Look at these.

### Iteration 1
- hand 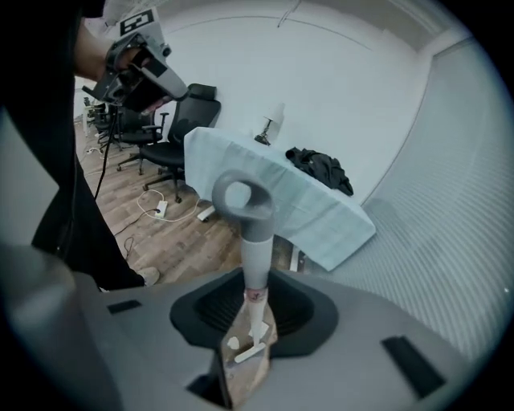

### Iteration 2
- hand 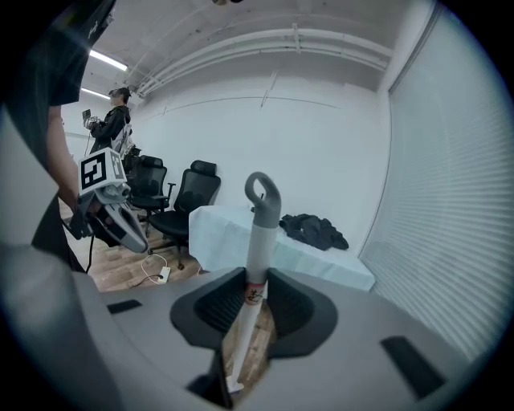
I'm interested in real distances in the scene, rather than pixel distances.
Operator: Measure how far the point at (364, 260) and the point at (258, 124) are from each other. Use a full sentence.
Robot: distance from the point at (364, 260) to the point at (258, 124) is roughly 65.5 inches
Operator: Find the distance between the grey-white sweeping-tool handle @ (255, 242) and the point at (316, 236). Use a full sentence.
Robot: Between the grey-white sweeping-tool handle @ (255, 242) and the point at (316, 236), the distance is 30.2 inches.
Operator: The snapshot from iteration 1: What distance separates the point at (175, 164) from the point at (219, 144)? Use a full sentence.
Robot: The segment joining the point at (175, 164) and the point at (219, 144) has a length of 22.2 inches.
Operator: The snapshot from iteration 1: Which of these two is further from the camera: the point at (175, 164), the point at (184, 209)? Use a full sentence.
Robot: Comparing the point at (184, 209) and the point at (175, 164), the more distant object is the point at (184, 209).
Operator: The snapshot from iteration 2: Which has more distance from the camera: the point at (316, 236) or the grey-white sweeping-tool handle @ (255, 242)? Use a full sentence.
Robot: From the camera's viewpoint, the farther of the grey-white sweeping-tool handle @ (255, 242) and the point at (316, 236) is the point at (316, 236).
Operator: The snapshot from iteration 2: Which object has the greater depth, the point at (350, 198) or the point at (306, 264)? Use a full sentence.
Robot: Ranking the point at (350, 198) and the point at (306, 264) by depth, the farther comes out as the point at (350, 198).
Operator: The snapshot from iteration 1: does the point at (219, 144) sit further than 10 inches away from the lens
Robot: Yes.
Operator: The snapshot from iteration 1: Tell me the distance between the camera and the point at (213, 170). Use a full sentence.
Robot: The point at (213, 170) has a depth from the camera of 27.7 inches.
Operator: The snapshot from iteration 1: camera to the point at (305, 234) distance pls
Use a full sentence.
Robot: The image puts the point at (305, 234) at a depth of 28.1 inches.
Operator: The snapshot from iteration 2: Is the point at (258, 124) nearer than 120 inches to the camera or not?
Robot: Yes.
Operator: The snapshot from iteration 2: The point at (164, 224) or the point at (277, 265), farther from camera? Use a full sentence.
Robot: Of the point at (164, 224) and the point at (277, 265), the one with the larger depth is the point at (164, 224).
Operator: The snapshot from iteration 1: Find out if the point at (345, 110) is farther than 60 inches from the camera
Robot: No.
